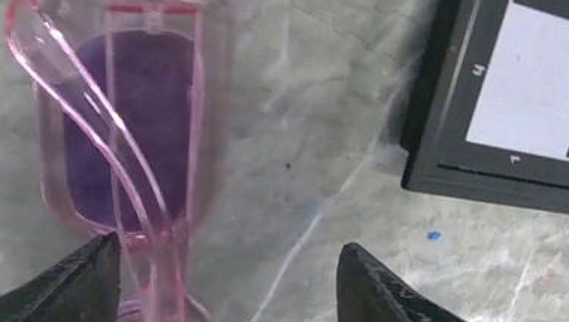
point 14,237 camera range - 151 mm.
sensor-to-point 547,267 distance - 226 mm.
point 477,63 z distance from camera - 164 mm.
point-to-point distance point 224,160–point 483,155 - 68 mm.
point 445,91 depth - 163 mm.
